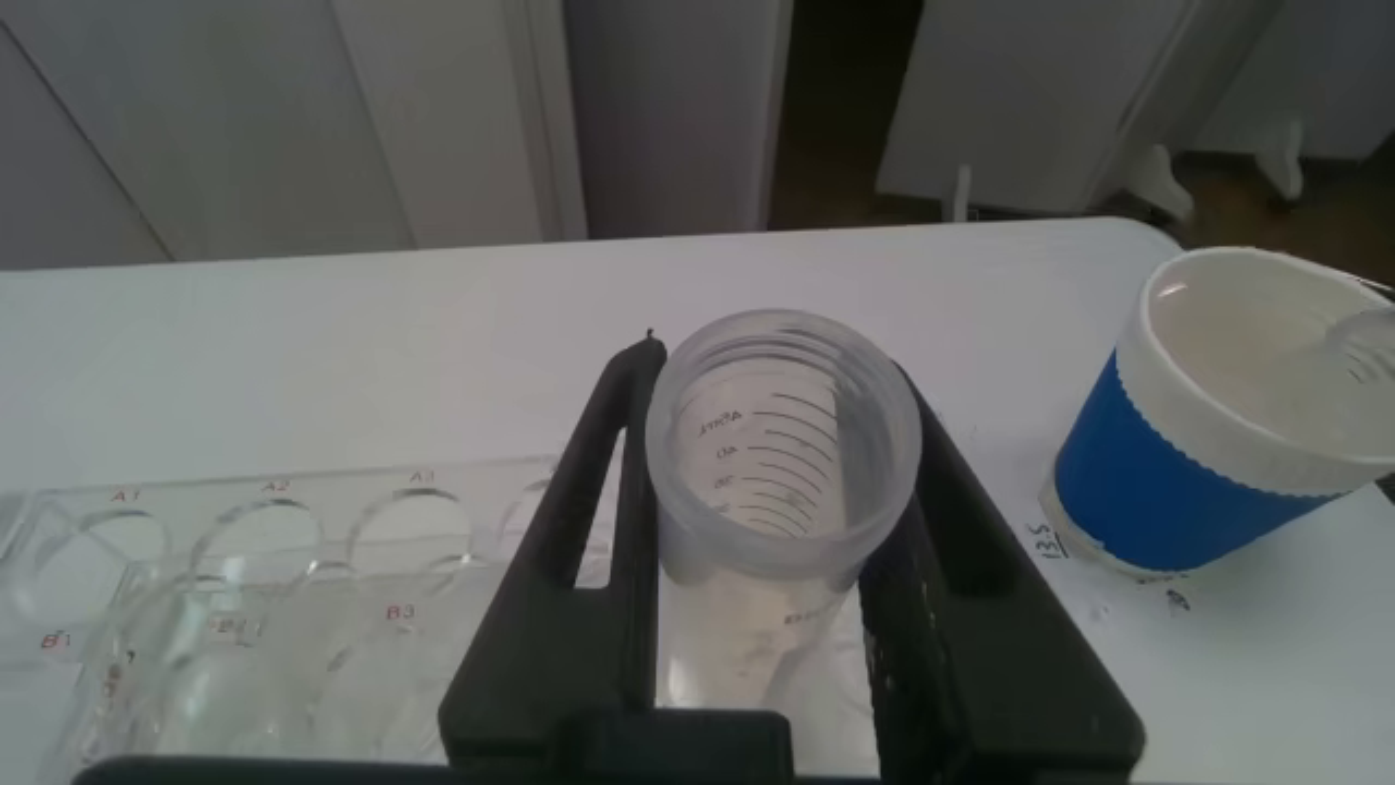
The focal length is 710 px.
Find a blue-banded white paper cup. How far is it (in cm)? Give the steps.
Location: (1193, 467)
Edge pixels: (1169, 573), (1325, 268)
Apparent size = √((1325 − 1169)² + (573 − 268)²) = 343 px
True size ≈ 10.1 cm
Distance from the camera = focal length × true size / apparent size = 710 × 10.1 / 343 = 20.9 cm
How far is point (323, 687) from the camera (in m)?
0.161
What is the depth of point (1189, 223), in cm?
143.2
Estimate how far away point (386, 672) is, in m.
0.164
